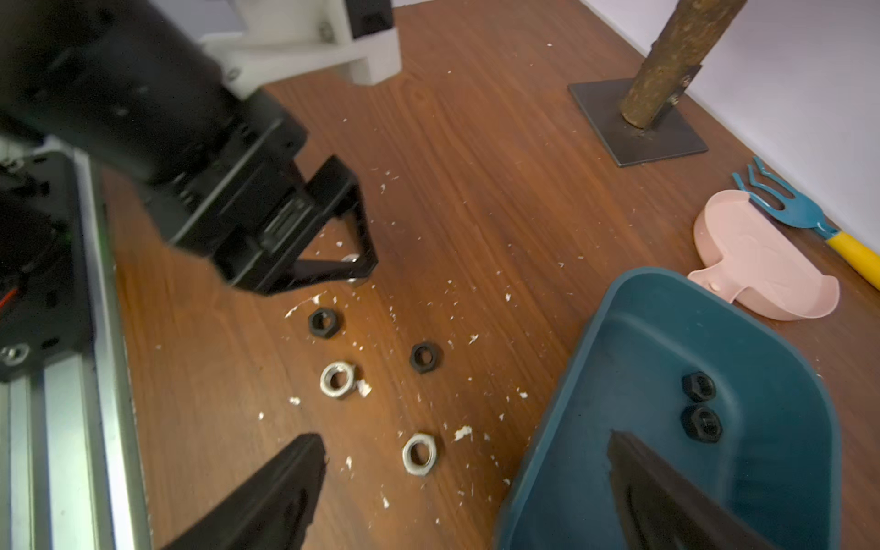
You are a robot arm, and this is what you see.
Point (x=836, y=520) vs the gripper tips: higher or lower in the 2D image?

lower

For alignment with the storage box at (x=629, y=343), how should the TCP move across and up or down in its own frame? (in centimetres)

15.4 right, then 8.9 down

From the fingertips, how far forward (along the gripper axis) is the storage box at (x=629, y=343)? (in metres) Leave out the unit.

0.169

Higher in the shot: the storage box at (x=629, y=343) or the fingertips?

the storage box at (x=629, y=343)

